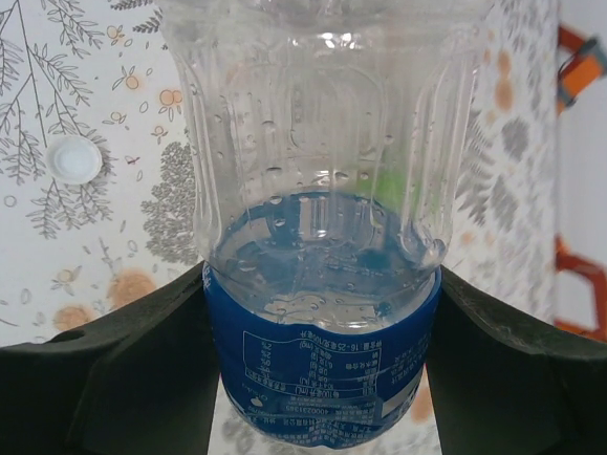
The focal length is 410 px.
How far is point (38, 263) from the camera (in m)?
0.256
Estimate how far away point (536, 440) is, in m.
0.067
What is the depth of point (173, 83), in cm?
29.9
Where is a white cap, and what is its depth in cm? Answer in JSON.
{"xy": [73, 160], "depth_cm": 26.5}
